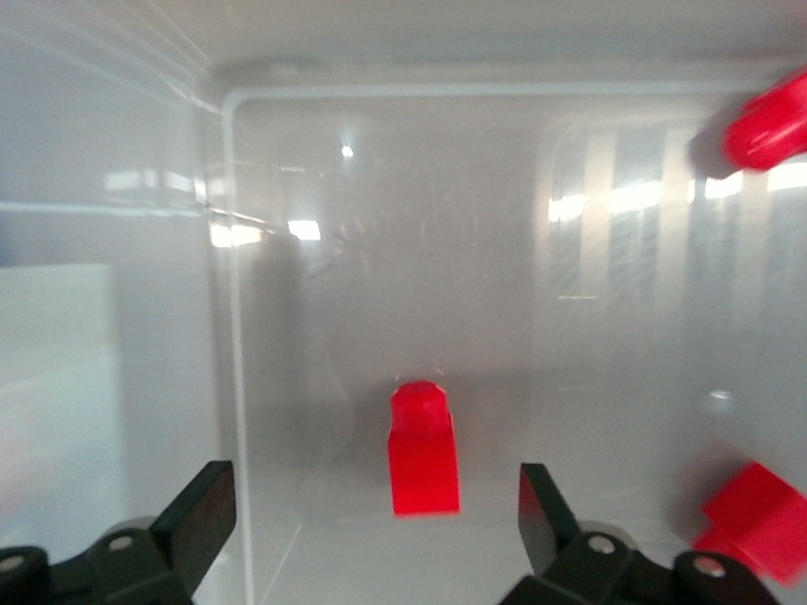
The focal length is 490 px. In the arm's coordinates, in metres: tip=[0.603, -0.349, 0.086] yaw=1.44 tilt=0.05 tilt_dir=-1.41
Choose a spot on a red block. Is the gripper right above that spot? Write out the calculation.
Red block: at (421, 446)
Going straight down, the gripper lands at: (390, 433)
Gap right in the image ≈ 0.014 m
Gap up in the image ≈ -0.005 m
Image right, in the arm's axes = (cos(yaw), sin(yaw)) = (cos(1.44), sin(1.44)) = (0.130, 0.991)
Image up, in the arm's axes = (-sin(yaw), cos(yaw)) = (-0.991, 0.130)
Move = gap right × image right + gap up × image up = 0.014 × (0.130, 0.991) + (-0.005) × (-0.991, 0.130) = (0.007, 0.013) m
Target = tip + move = (0.603, -0.349) + (0.007, 0.013) = (0.610, -0.336) m
Distance to move = √(0.007² + 0.013²) = 0.015 m
Lined up (within 0.02 m)? 0.015 < 0.02, so yes
